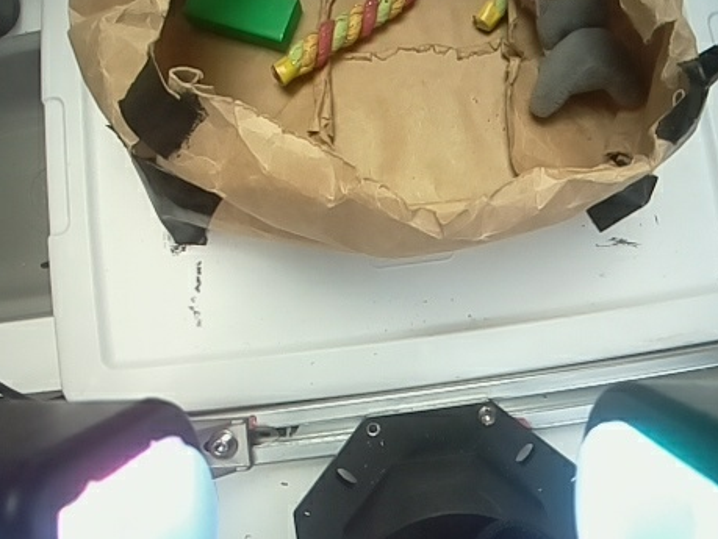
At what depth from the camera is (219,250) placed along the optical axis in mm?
291

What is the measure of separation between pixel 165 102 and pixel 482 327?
0.194m

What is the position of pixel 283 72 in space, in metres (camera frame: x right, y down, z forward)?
(-0.041, -0.106, 0.274)

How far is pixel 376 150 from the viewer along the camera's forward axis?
289 mm

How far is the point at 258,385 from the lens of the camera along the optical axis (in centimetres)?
28.6

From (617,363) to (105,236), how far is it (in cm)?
29.6

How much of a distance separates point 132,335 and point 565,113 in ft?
0.890

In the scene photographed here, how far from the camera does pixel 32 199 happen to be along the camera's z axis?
35.2 centimetres

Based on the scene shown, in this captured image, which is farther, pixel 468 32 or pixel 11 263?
pixel 11 263

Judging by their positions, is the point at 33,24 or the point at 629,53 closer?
the point at 629,53

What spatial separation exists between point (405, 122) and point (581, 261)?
0.410 feet

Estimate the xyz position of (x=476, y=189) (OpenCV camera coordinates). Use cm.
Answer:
(6.5, -4.4, 28.4)

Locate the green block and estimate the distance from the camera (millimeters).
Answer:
(241, 8), 281 millimeters

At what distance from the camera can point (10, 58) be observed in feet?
1.072

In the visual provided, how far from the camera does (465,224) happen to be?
0.164 meters

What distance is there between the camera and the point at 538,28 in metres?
0.266

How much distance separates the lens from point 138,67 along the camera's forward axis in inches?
6.96

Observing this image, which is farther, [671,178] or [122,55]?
[671,178]
